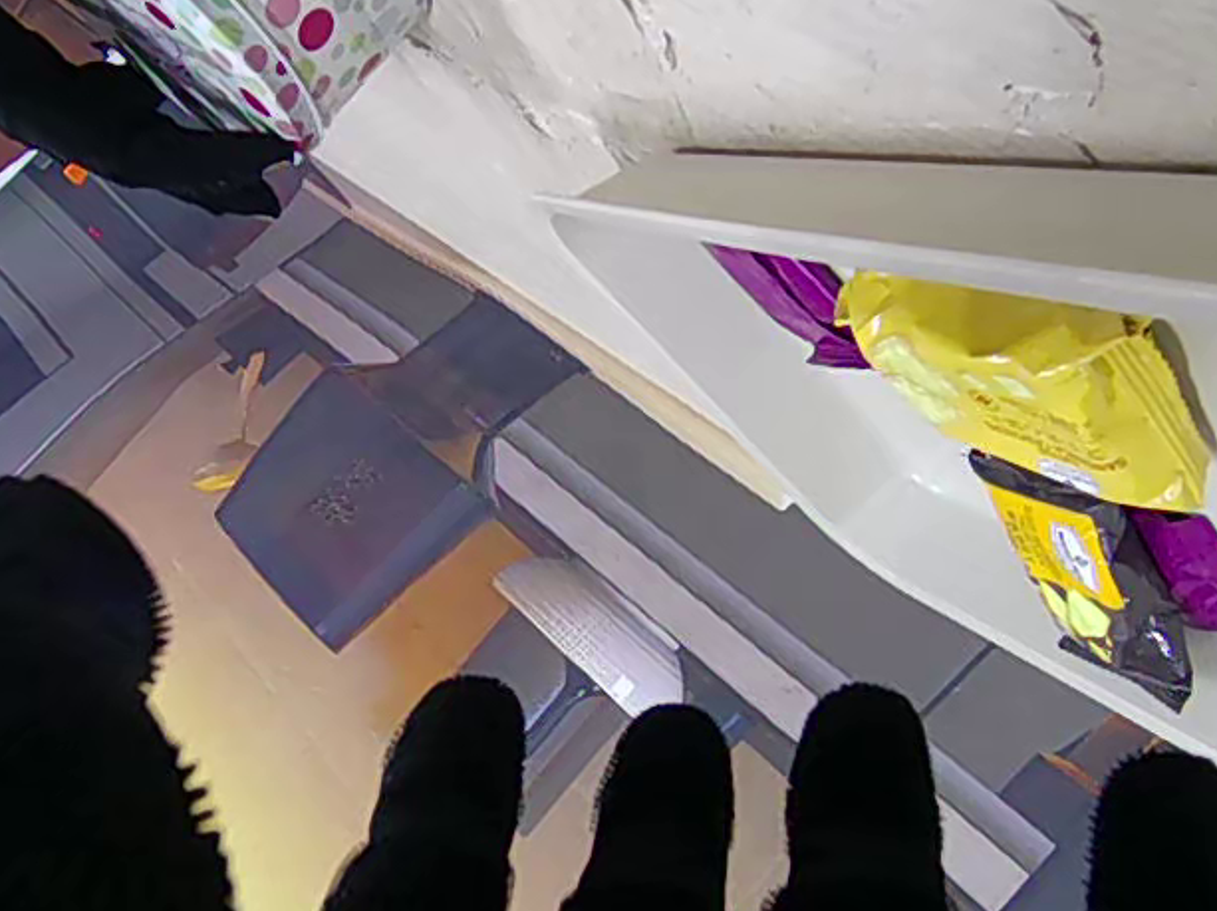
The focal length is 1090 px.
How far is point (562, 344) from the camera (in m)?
0.716
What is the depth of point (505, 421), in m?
0.704
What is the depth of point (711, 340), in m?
0.390
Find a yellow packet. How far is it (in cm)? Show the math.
Pixel: (1039, 378)
Edges: (871, 365), (1193, 421)
Span in pixels = √((1193 - 871)² + (421 - 365)²) = 327 px
Real span ≈ 7.1 cm
Depth = focal length × real span / span in pixels = 1090 × 7.1 / 327 = 23.7 cm
